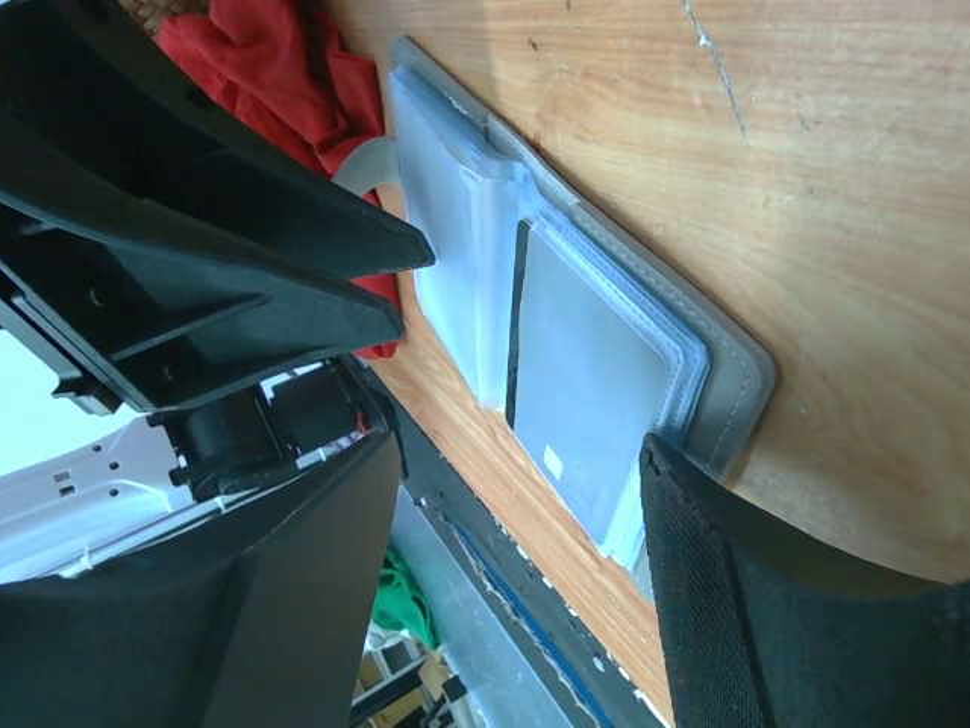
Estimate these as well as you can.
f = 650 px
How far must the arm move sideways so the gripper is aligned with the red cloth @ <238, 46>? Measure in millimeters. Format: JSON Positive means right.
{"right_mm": -120}
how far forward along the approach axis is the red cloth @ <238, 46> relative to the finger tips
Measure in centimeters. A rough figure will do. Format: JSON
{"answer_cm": 19}
